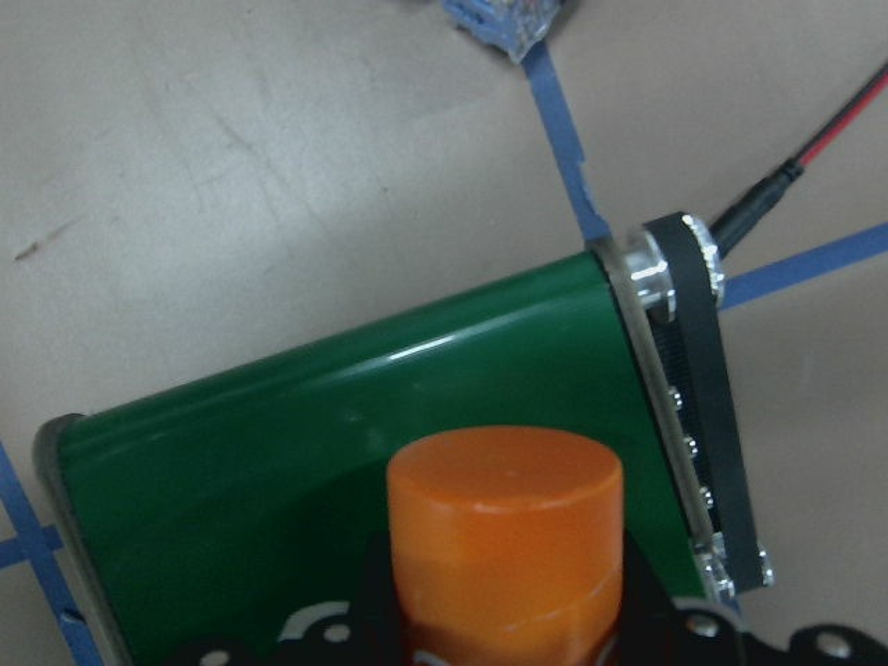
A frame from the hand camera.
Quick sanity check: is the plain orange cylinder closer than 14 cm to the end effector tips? yes
